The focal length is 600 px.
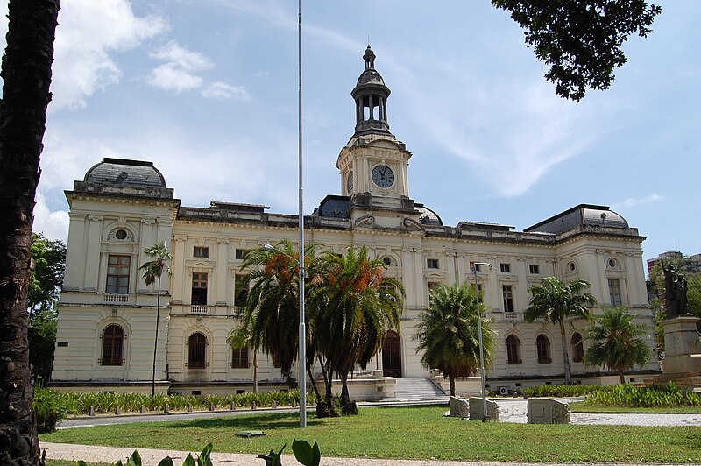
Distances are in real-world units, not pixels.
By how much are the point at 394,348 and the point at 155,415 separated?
21.5 m

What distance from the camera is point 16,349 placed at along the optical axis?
809cm

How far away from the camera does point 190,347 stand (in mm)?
43531

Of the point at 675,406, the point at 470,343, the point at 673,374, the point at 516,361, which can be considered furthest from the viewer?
the point at 516,361

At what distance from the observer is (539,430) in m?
17.7

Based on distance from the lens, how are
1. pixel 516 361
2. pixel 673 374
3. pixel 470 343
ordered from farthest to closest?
pixel 516 361
pixel 470 343
pixel 673 374

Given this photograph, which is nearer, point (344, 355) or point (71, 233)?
point (344, 355)

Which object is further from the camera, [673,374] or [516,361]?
[516,361]

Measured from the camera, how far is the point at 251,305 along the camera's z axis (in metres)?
27.4

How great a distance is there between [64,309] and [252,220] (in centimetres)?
1493

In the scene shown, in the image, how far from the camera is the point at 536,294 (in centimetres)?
4712

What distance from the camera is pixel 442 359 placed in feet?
123

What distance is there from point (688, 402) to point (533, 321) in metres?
26.7

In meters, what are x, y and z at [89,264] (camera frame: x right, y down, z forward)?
(-17.54, 2.15, 40.34)

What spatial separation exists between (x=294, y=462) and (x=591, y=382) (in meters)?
43.9

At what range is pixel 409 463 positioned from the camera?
12.2 meters

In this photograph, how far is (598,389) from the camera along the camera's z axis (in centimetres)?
3119

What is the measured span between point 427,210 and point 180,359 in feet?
85.6

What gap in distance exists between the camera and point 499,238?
5447 cm

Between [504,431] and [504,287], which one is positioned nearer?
[504,431]

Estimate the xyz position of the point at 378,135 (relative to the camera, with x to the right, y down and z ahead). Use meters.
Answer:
(2.42, -8.58, 52.66)

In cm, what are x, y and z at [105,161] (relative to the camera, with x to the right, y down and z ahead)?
(-1774, -517, 4344)

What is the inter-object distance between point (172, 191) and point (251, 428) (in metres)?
25.1
